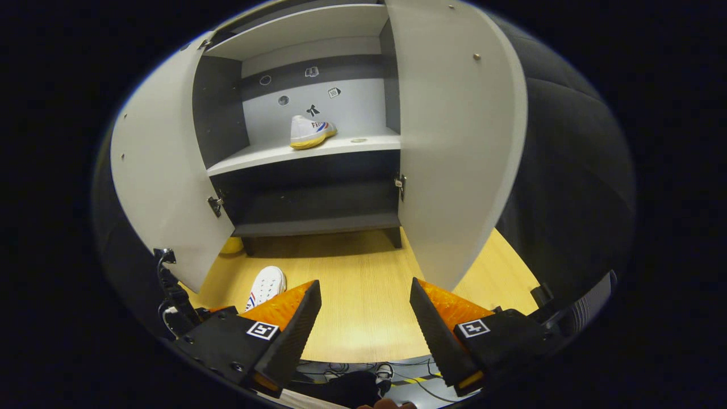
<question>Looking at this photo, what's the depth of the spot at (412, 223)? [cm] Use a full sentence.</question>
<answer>Looking through the camera, the spot at (412, 223) is about 33.2 centimetres away.</answer>
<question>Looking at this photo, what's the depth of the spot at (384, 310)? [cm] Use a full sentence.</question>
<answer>Looking through the camera, the spot at (384, 310) is about 32.7 centimetres away.</answer>
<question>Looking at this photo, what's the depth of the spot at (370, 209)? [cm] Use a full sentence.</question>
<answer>Looking through the camera, the spot at (370, 209) is about 44.7 centimetres away.</answer>
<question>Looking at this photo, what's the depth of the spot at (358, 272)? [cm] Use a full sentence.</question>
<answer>Looking through the camera, the spot at (358, 272) is about 42.0 centimetres away.</answer>
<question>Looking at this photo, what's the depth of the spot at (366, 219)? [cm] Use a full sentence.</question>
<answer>Looking through the camera, the spot at (366, 219) is about 41.3 centimetres away.</answer>
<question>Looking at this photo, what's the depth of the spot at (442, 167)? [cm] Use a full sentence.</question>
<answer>Looking through the camera, the spot at (442, 167) is about 19.5 centimetres away.</answer>
